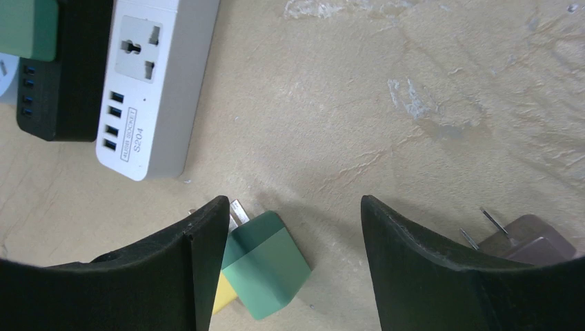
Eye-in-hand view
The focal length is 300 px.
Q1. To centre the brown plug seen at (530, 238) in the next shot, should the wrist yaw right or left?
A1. right

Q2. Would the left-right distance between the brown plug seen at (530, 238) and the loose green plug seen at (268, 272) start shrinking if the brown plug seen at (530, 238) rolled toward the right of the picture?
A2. no

